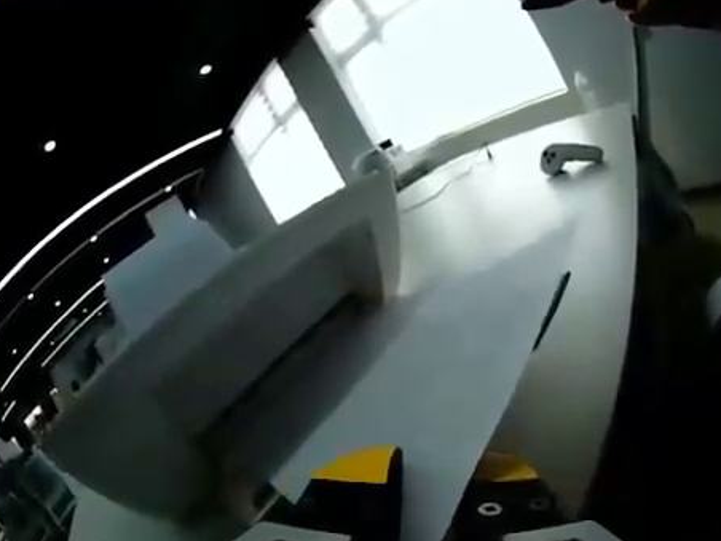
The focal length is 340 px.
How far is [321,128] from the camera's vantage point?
10.283 feet

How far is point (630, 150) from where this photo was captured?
42.8 centimetres

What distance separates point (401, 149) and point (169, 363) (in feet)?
7.950

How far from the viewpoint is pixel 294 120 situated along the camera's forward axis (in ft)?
10.801

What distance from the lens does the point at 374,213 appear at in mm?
346

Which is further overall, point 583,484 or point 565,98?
point 565,98

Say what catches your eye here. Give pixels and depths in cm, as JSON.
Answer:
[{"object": "paper", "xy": [428, 371], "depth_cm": 19.2}]

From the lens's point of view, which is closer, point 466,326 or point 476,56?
point 466,326

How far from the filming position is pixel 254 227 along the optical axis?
17.050ft

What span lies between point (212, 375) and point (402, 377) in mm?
173

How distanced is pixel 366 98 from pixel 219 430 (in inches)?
110.99

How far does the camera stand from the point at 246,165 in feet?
14.294

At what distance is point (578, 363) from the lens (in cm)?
16.1

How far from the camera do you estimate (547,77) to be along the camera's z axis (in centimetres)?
163.0

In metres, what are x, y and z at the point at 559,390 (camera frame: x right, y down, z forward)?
(0.108, 0.066, 0.154)

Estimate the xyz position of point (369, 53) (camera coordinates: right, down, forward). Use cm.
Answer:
(0.1, -174.4, 231.8)

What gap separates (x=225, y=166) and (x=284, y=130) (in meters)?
1.775

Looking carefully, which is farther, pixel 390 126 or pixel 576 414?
pixel 390 126
